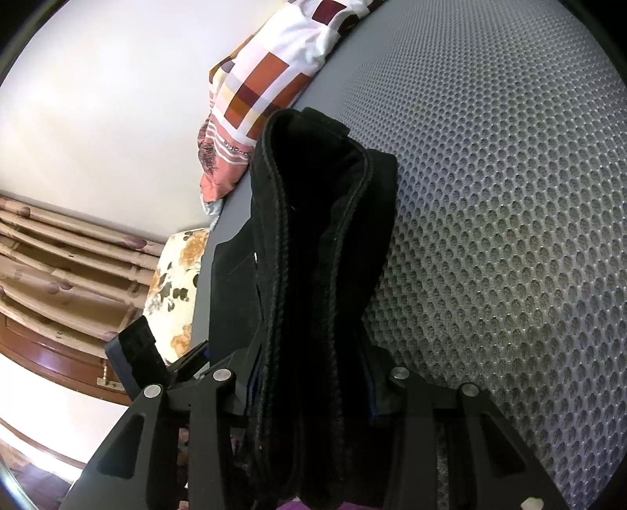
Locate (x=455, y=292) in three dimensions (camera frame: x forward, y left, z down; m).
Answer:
(0.094, -0.064, 0.012)

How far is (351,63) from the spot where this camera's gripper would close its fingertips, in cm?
31.2

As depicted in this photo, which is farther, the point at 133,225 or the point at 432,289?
the point at 133,225

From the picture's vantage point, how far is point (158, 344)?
801mm

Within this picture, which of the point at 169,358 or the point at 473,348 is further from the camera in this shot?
the point at 169,358

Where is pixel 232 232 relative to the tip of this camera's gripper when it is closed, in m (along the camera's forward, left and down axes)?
(0.378, 0.179, -0.110)

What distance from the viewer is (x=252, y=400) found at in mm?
64

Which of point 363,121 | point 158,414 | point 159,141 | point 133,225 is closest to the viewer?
point 158,414

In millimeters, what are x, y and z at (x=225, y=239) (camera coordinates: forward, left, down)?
(555, 210, -62)

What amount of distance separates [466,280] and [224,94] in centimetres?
51.1

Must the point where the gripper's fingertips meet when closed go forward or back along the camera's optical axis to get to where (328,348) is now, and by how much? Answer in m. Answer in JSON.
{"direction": "back", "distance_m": 0.051}

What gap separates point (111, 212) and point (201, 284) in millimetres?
796

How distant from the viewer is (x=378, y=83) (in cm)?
16.7

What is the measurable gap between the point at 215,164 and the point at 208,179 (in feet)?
0.47

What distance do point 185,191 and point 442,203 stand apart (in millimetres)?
992

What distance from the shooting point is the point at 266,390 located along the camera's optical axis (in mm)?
65

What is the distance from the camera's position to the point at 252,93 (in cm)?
34.5

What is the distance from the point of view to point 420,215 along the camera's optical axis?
0.388 feet

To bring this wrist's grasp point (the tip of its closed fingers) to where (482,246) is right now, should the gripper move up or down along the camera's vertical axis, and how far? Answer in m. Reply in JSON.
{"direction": "up", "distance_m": 0.045}

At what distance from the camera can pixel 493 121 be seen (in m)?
0.08

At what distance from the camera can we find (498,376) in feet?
0.22

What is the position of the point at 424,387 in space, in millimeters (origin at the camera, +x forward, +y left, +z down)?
(63, -35, 39)

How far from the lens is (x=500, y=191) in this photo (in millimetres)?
81

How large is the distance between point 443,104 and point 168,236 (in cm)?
140.4

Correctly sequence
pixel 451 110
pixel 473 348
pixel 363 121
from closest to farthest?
1. pixel 473 348
2. pixel 451 110
3. pixel 363 121

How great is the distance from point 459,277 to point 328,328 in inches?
2.51
